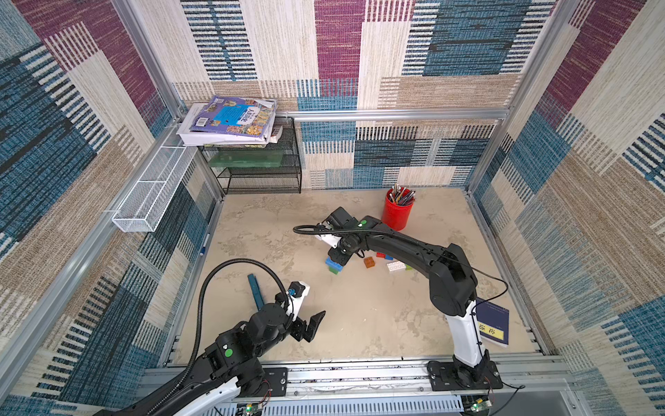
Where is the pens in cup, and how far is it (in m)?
(401, 196), 1.038 m
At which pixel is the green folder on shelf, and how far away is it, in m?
(215, 158), 1.009 m
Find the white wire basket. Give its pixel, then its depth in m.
(144, 207), 0.720 m
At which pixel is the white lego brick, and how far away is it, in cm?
(396, 266), 96.2 cm
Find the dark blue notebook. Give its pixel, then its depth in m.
(493, 321), 0.847 m
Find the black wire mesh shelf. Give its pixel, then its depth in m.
(272, 166), 0.961 m
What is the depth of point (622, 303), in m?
0.615
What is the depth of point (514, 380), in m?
0.752
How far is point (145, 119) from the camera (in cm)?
80.1
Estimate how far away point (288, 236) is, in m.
1.075
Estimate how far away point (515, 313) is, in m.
0.883
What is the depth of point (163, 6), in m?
0.713
